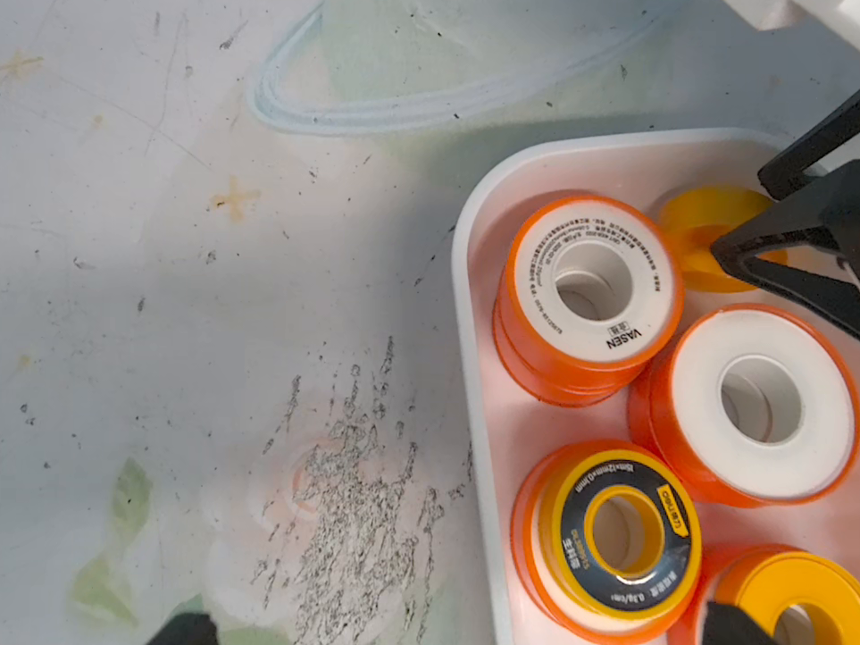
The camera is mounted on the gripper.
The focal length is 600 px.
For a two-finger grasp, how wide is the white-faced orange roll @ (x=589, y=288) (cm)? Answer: I'd say 8 cm.
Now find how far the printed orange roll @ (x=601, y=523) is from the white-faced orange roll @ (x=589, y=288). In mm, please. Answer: It comes to 87 mm.
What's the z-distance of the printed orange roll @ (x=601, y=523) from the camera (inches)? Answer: That's 9 in.
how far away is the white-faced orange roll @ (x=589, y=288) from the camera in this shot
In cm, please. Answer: 26 cm.
